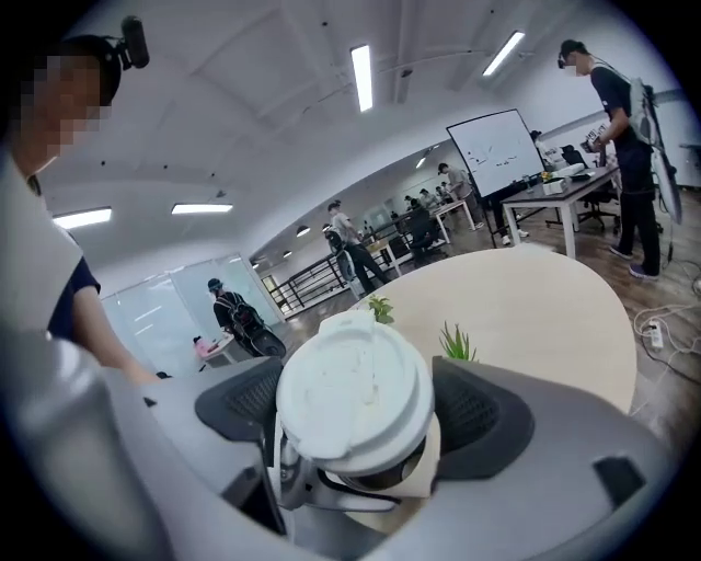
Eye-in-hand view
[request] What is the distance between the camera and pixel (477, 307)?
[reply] It's 1.3 feet away.
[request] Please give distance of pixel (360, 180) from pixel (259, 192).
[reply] Around 8.0 feet.
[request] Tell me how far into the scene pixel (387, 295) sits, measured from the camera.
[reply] The depth is 2.6 feet.
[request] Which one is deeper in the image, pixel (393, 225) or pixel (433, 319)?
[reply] Pixel (393, 225) sits farther back.
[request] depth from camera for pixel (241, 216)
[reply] Approximately 12.0 feet.
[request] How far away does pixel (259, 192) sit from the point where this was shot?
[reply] I'd say 11.2 feet.
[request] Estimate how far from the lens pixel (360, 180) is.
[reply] That's 10.4 feet.
